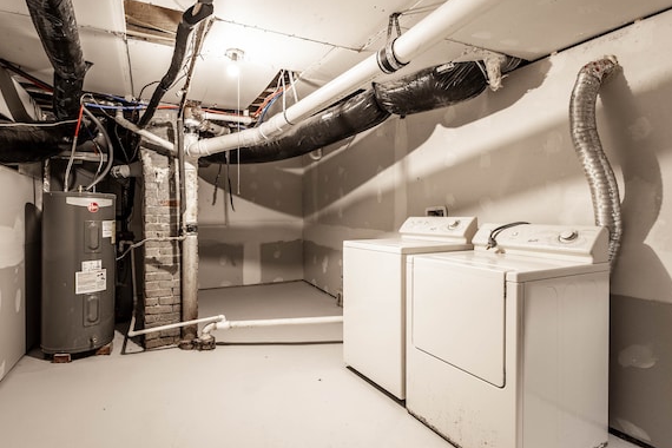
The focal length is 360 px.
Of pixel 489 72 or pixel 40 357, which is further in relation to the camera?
pixel 40 357

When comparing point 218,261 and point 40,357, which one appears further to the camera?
point 218,261

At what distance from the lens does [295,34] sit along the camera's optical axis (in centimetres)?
205

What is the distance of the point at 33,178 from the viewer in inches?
109

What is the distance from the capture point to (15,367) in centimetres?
239

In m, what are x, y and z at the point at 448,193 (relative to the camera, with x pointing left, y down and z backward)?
(-0.86, -0.23, -2.82)

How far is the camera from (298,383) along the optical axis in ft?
7.47

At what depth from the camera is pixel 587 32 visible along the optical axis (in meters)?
1.89

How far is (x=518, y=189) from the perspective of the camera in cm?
229

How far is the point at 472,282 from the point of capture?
160cm

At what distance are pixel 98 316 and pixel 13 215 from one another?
0.89m

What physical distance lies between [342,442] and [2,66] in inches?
120

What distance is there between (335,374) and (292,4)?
7.17 feet

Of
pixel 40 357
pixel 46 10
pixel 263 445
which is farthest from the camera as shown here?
pixel 40 357

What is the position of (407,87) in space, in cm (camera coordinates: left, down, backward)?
(-46, -88, -235)

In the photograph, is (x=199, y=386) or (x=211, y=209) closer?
(x=199, y=386)

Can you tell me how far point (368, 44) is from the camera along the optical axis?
2168 millimetres

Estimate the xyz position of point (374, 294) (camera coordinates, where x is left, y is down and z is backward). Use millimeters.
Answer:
(-230, 426, -2220)

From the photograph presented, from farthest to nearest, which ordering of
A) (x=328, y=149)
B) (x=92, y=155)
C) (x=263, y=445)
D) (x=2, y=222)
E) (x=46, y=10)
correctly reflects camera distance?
(x=328, y=149), (x=92, y=155), (x=2, y=222), (x=263, y=445), (x=46, y=10)

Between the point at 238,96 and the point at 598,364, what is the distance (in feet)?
10.1

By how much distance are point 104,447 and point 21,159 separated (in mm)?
2009

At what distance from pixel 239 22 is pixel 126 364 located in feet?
7.72

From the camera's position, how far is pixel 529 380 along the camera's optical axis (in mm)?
1469
